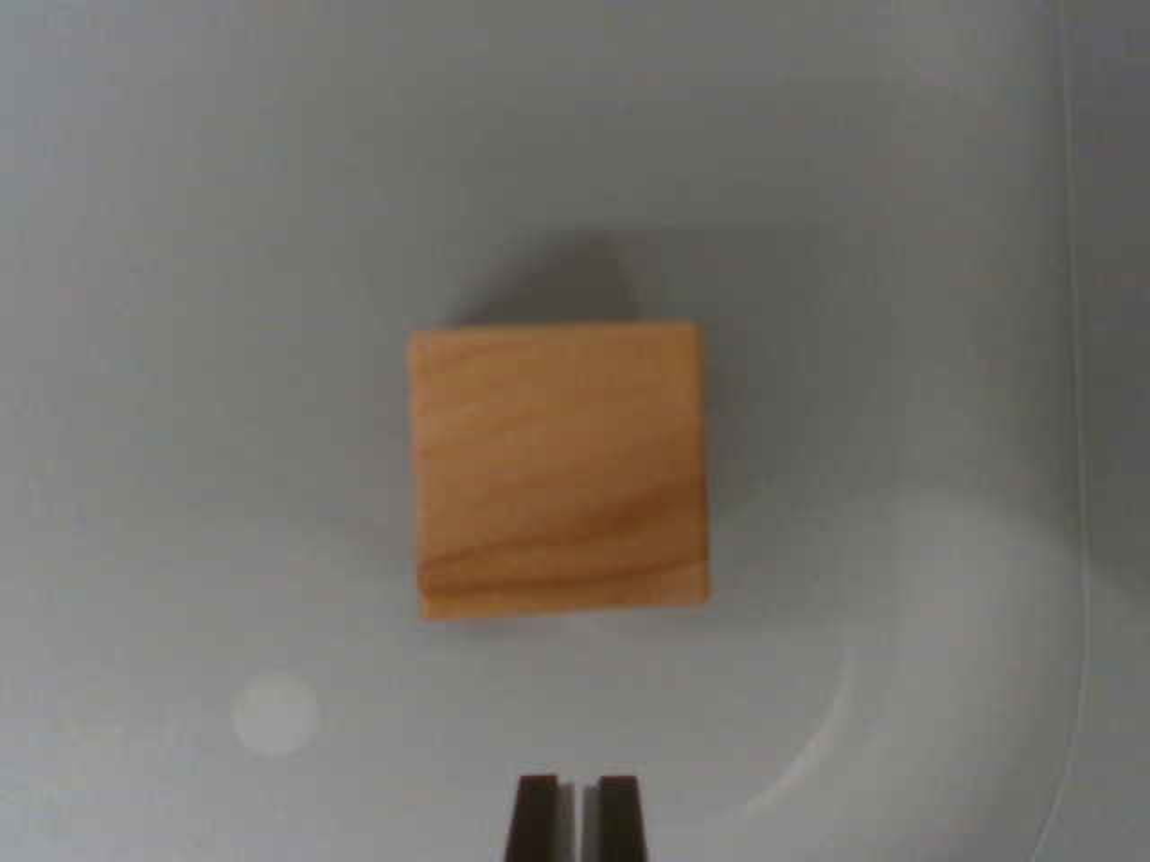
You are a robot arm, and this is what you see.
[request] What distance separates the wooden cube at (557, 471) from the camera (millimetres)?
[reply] The camera is 163 millimetres from the wooden cube at (557, 471).
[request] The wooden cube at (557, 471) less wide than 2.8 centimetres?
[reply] Nope
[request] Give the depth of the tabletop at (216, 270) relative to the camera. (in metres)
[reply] About 0.198 metres.
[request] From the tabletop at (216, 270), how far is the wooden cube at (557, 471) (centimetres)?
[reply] They're about 8.0 centimetres apart.
